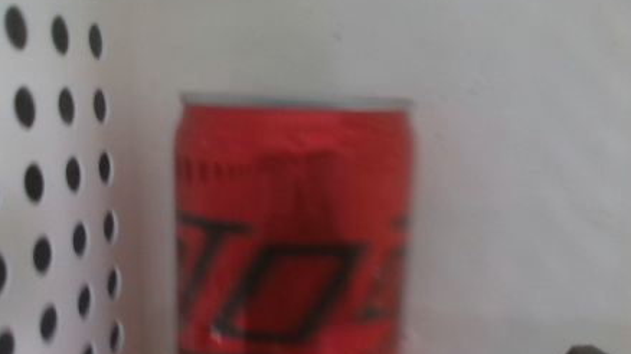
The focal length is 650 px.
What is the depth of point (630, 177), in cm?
19.3
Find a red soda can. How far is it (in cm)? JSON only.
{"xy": [294, 291], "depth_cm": 15.0}
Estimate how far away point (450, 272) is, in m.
0.194
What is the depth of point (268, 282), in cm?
14.9
